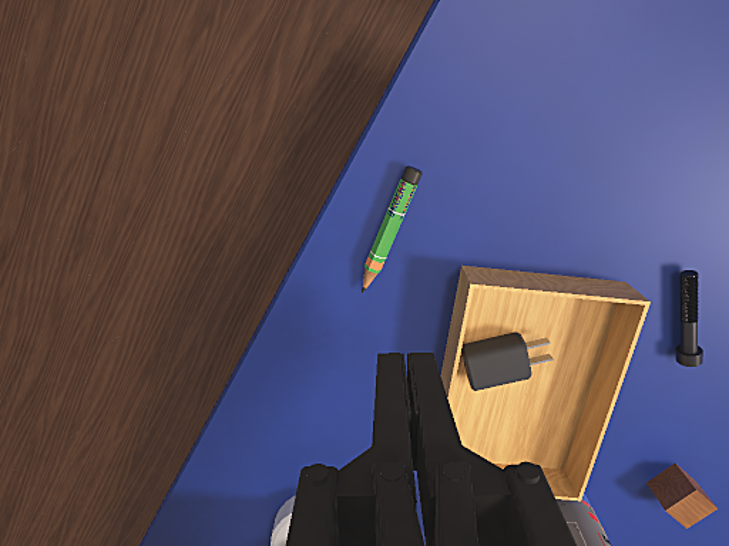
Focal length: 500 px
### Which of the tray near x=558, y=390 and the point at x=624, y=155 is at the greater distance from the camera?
the tray near x=558, y=390

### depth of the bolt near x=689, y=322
32 cm

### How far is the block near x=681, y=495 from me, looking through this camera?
36 cm

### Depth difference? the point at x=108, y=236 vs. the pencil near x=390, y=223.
78 cm

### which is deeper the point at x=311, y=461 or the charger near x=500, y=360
the point at x=311, y=461

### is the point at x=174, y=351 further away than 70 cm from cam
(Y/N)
Y

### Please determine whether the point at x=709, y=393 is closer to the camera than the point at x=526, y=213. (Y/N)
N

